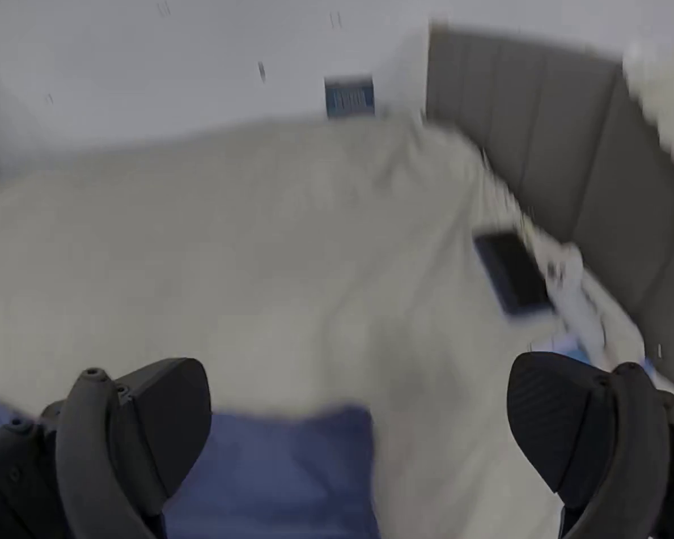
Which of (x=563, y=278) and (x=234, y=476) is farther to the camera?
(x=563, y=278)

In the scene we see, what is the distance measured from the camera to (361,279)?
0.46 metres

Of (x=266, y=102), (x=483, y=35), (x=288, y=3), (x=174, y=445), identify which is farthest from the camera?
(x=266, y=102)

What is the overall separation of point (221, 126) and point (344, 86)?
48.8 cm

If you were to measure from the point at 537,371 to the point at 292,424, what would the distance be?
29.0cm

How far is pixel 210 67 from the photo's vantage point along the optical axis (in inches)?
36.59

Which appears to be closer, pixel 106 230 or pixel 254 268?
pixel 254 268

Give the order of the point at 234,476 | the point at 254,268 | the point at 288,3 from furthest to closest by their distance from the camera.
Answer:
the point at 288,3 → the point at 254,268 → the point at 234,476

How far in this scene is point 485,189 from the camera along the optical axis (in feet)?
1.84

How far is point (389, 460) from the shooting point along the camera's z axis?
286 mm

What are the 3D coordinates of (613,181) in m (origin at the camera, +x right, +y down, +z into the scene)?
(0.355, -0.096, 0.300)

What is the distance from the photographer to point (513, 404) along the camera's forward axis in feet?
0.31

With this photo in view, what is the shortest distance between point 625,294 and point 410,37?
1.06 meters

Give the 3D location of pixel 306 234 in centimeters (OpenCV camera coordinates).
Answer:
(-5.1, -5.7, 54.0)

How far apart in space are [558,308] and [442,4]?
1.10 meters

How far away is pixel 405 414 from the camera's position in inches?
12.55

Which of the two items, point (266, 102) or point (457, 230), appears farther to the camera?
point (266, 102)

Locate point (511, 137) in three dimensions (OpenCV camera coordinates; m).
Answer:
(0.338, -0.245, 0.522)

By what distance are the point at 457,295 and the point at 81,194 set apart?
38.05 inches

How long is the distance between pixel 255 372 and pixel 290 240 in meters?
0.24

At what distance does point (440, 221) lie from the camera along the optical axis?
531 millimetres

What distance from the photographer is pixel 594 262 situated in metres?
0.36

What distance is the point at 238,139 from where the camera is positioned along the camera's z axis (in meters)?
0.92
